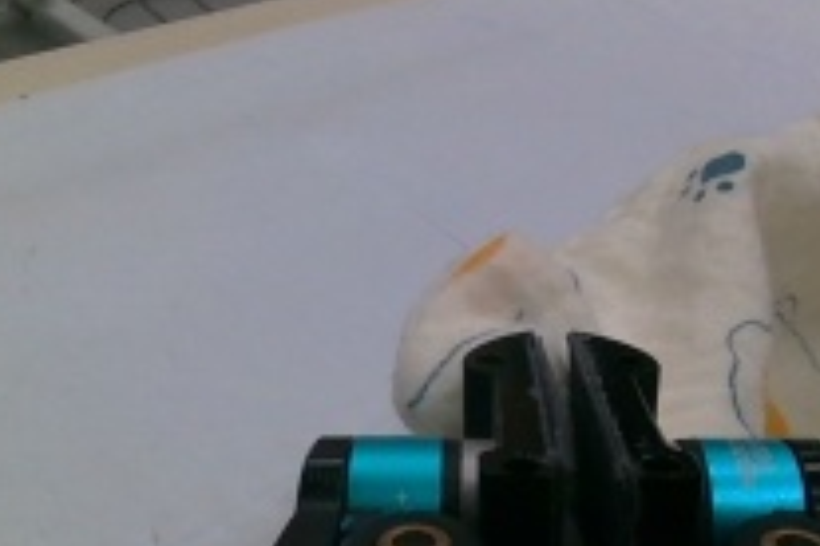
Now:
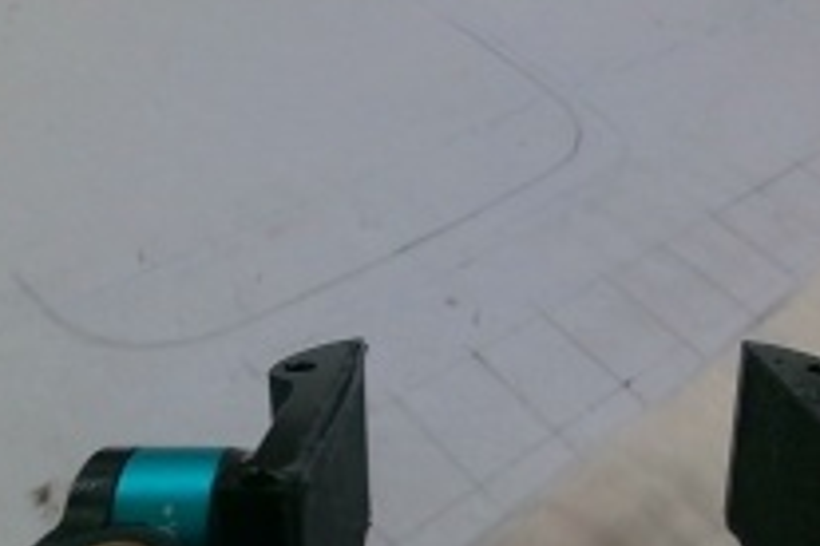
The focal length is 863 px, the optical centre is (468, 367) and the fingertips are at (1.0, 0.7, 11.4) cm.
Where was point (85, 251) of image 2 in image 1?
[100, 534]
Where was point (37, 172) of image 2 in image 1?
[53, 441]
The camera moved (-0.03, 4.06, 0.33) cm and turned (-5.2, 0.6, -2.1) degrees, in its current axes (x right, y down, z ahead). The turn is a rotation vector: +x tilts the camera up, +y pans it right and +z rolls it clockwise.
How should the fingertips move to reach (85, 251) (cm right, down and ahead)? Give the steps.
Match in image 1: (100, 534)
Lens distortion: small
Corrected for the turn = (100, 534) rotated by (5.2, -0.6, 2.1) degrees = (90, 441)
Shift in y = 441 − 251 = 190 px
Pixels from centre = 441 − 367 = 74 px
Depth = (focal length × move down − pixels from centre × move ahead) / shift = (863 × 4.06 − 74 × 0.33) / 190 = (3503.78 − 24.42) / 190 = 3479.36 / 190 = 18.3 cm
Right of the camera = (x − centre x) × depth / focal length = (85 − 468) × 18.3 / 863 = -8.1 cm
Down from the camera = (y − centre y) × depth / focal length = (251 − 367) × 18.3 / 863 = -2.5 cm
Offset = (right, down, depth) − fingertips = (-8.1, -2.5, 18.3) − (1.0, 0.7, 11.4) = (-9.1, -3.2, 6.9) cm
Would closing now pinch that exact spot? no
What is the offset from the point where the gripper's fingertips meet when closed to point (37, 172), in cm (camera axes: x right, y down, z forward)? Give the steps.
Match in image 1: (53, 441)
Lens distortion: small
Corrected for the turn = (53, 441) rotated by (5.2, -0.6, 2.1) degrees = (42, 347)
Shift in y = 347 − 172 = 175 px
Pixels from centre = 347 − 367 = -20 px
Depth = (focal length × move down − pixels from centre × move ahead) / shift = (863 × 4.06 − (-20) × 0.33) / 175 = (3503.78 − (-6.6)) / 175 = 3510.38 / 175 = 20.1 cm
Right of the camera = (x − centre x) × depth / focal length = (37 − 468) × 20.1 / 863 = -10.0 cm
Down from the camera = (y − centre y) × depth / focal length = (172 − 367) × 20.1 / 863 = -4.5 cm
Offset = (right, down, depth) − fingertips = (-10.0, -4.5, 20.1) − (1.0, 0.7, 11.4) = (-11.0, -5.2, 8.7) cm
Would closing now pinch that exact spot? no
